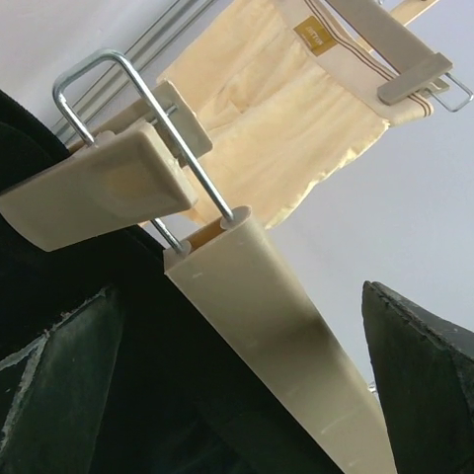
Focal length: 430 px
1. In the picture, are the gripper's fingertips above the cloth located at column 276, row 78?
No.
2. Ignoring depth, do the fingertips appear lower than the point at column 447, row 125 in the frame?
Yes.
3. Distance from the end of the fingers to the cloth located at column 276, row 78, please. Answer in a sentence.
The distance from the fingertips to the cloth located at column 276, row 78 is 0.332 meters.
